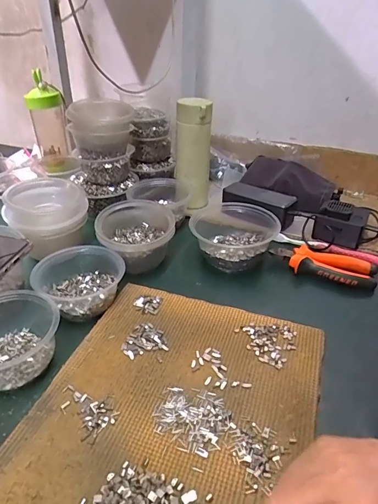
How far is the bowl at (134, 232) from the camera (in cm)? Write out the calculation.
Edges: (94, 231), (175, 231)
Actual span ≈ 12.5 cm
Span in pixels = 175 − 94 = 81 px
Focal length ≈ 360 px
Depth = focal length × actual span / span in pixels = 360 × 12.5 / 81 = 55.6 cm
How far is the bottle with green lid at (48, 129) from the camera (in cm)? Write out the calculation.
Edges: (37, 67), (64, 178)
Actual span ≈ 25.4 cm
Span in pixels = √((64 − 37)² + (178 − 67)²) = 114 px
Depth = focal length × actual span / span in pixels = 360 × 25.4 / 114 = 80.2 cm
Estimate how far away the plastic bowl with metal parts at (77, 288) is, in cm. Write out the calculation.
Edges: (29, 276), (123, 276)
Actual span ≈ 12.7 cm
Span in pixels = 123 − 29 = 94 px
Depth = focal length × actual span / span in pixels = 360 × 12.7 / 94 = 48.6 cm
